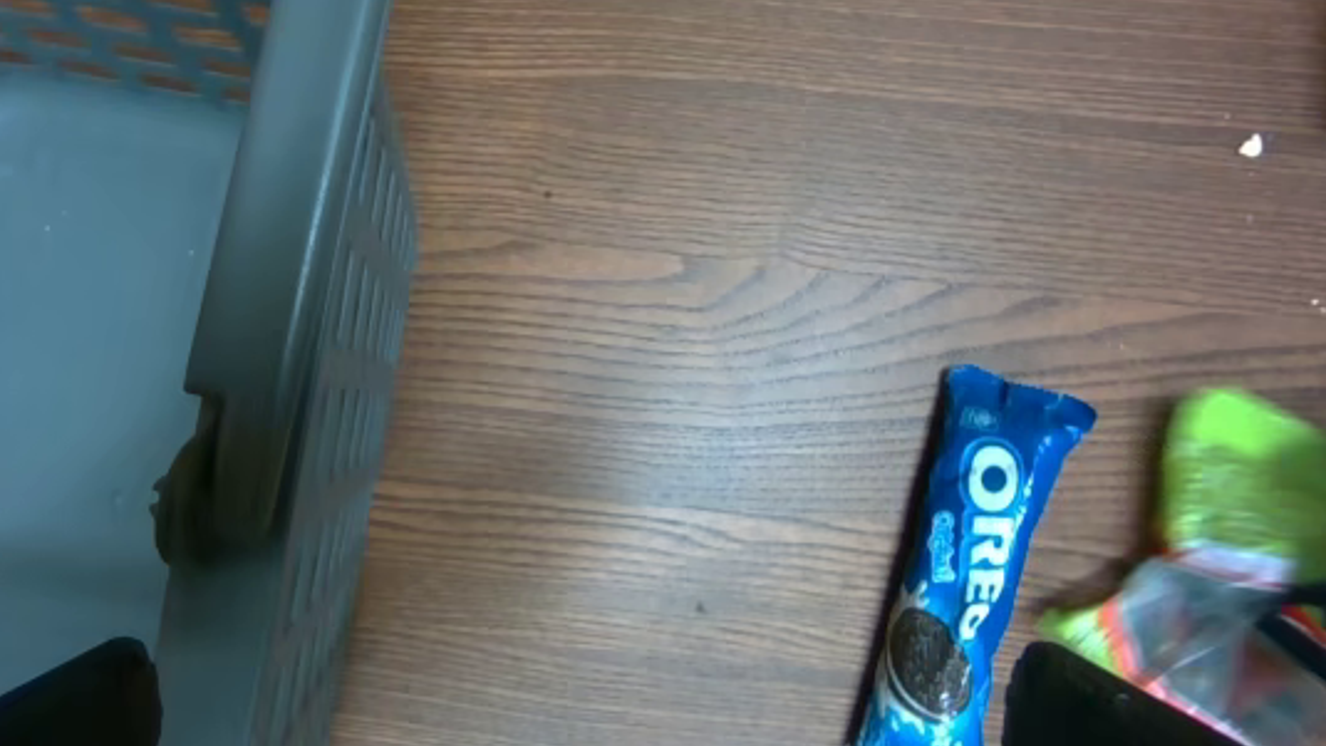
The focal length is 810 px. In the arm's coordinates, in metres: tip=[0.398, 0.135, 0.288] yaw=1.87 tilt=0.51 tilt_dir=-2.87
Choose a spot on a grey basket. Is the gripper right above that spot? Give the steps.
Grey basket: at (63, 258)
Where the gripper would land: (556, 502)
Offset right in the image ≈ -0.237 m
Offset up in the image ≈ 0.113 m
Image right, in the arm's axes = (cos(yaw), sin(yaw)) = (cos(1.87), sin(1.87)) = (-0.295, 0.956)
Image up, in the arm's axes = (-sin(yaw), cos(yaw)) = (-0.956, -0.295)
Move = offset right · image right + offset up · image up = -0.237 · (-0.295, 0.956) + 0.113 · (-0.956, -0.295) = (-0.038, -0.260) m
Target = tip + move = (0.398, 0.135) + (-0.038, -0.260) = (0.360, -0.125) m
Distance to move = √((-0.038)² + (-0.260)²) = 0.263 m
Lined up (within 0.02 m)? 0.263 ≥ 0.02, so no
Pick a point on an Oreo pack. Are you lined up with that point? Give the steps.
Oreo pack: at (1017, 425)
Where the gripper would land: (556, 502)
Offset right in the image ≈ 0.207 m
Offset up in the image ≈ 0.040 m
Image right, in the arm's axes = (cos(yaw), sin(yaw)) = (cos(1.87), sin(1.87)) = (-0.295, 0.956)
Image up, in the arm's axes = (-sin(yaw), cos(yaw)) = (-0.956, -0.295)
Move = offset right · image right + offset up · image up = 0.207 · (-0.295, 0.956) + 0.040 · (-0.956, -0.295) = (-0.099, 0.186) m
Target = tip + move = (0.398, 0.135) + (-0.099, 0.186) = (0.299, 0.321) m
Distance to move = √((-0.099)² + 0.186²) = 0.211 m
Lined up (within 0.02 m)? 0.211 ≥ 0.02, so no
